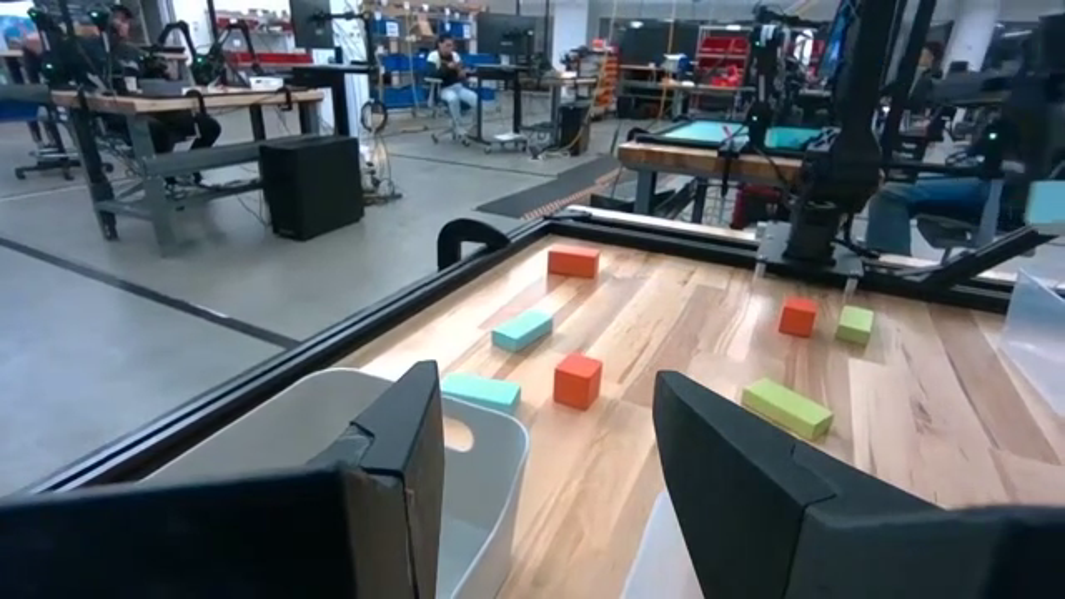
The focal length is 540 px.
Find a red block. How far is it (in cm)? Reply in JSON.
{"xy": [578, 371], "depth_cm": 41.7}
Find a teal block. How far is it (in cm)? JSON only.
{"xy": [526, 326], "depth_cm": 51.1}
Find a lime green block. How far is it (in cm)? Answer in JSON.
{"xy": [774, 401], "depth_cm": 41.4}
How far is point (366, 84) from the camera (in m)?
4.12
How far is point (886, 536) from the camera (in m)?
0.04
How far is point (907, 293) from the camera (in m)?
0.65
